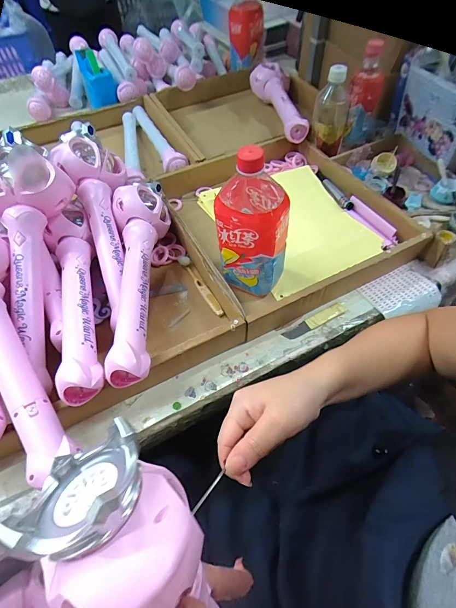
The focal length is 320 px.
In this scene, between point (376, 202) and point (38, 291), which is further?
point (376, 202)

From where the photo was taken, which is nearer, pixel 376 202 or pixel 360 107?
pixel 376 202

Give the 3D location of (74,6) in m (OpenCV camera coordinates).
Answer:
(-0.554, -1.074, 1.161)

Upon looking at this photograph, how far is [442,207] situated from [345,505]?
56.0cm

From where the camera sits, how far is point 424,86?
0.608m

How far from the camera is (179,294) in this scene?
20.41 inches

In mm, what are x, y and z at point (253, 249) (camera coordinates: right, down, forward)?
(33, -71, 420)

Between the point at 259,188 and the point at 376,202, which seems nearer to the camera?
the point at 259,188

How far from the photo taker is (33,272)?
42.8 centimetres

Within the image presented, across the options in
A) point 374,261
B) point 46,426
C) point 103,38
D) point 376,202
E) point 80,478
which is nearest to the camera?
point 80,478

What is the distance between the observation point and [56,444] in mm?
324

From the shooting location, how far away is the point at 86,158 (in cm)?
50.8

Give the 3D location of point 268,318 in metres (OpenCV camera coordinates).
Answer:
(0.057, 0.020, 0.449)

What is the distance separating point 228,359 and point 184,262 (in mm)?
187

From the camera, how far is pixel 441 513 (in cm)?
22.8

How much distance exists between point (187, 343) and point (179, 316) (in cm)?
8.9

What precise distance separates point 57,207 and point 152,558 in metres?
0.455

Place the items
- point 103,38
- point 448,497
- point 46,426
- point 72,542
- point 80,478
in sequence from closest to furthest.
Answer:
point 72,542
point 80,478
point 448,497
point 46,426
point 103,38

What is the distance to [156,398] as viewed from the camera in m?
0.429

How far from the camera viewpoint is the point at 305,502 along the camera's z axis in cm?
37.8

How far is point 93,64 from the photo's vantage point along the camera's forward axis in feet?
2.633

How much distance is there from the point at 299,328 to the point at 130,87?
733mm

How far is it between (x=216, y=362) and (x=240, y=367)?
0.118 feet
